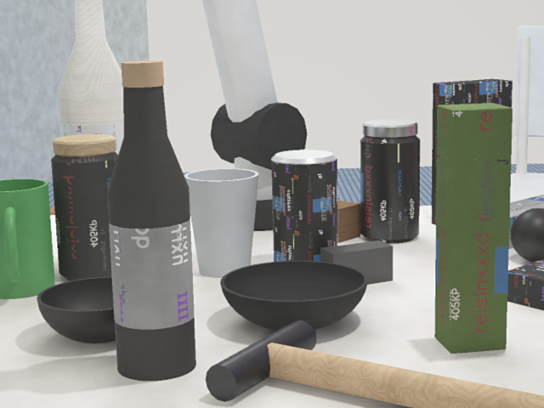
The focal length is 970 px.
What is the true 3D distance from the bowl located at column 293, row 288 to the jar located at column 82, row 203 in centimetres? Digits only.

23.0

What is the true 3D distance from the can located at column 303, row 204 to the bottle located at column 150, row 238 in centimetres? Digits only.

28.4

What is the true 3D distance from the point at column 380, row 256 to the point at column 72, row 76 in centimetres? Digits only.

37.3

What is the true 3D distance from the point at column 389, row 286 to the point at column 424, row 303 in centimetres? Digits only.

6.2

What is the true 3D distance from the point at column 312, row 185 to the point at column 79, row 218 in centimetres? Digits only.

23.2

